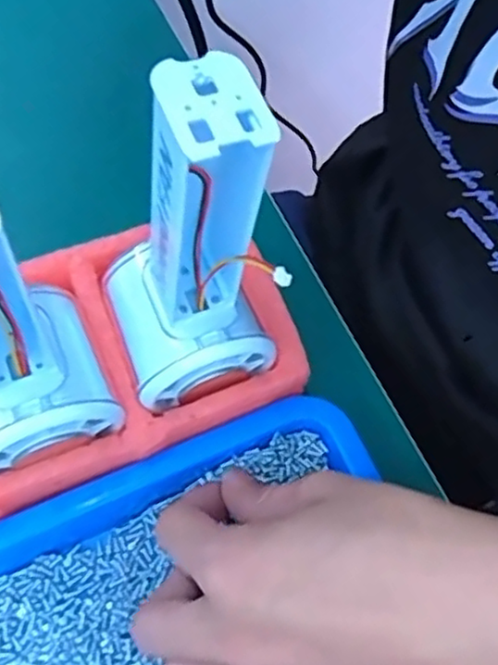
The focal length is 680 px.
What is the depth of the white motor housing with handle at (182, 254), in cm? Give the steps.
Edges: (175, 59), (171, 408)
Real size ≈ 11.6 cm
Size in pixels = √((175 − 171)² + (408 − 59)²) = 349 px
Distance = focal length × real size ÷ size in pixels = 680 × 11.6 ÷ 349 = 22.6 cm
